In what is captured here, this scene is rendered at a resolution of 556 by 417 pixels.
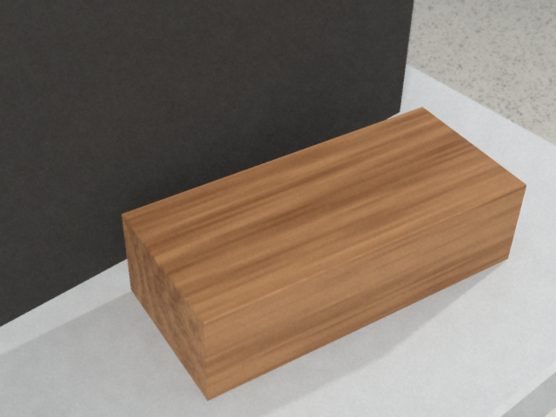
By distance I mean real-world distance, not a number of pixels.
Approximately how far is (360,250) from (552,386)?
80 mm

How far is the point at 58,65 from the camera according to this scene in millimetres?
251

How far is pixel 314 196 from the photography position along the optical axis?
28.6cm

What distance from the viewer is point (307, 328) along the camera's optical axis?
0.890 ft

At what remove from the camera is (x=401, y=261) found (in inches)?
10.96

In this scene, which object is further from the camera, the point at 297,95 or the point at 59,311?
the point at 297,95

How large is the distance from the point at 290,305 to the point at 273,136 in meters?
0.09

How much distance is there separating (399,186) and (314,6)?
0.244 feet

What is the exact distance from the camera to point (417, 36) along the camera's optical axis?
2099mm

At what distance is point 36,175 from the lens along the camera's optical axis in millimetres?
265

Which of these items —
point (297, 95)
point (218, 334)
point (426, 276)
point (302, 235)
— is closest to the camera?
point (218, 334)

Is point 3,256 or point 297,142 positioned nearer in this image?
point 3,256

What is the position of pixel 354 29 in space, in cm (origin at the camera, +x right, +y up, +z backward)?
(3.0, 6.9, -33.6)

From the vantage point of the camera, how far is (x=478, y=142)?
371 millimetres

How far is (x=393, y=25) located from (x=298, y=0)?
0.06 metres

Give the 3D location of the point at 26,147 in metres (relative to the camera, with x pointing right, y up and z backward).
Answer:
(-0.074, 0.018, -0.257)

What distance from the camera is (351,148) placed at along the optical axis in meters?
0.31

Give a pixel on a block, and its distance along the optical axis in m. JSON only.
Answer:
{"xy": [317, 245], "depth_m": 0.267}
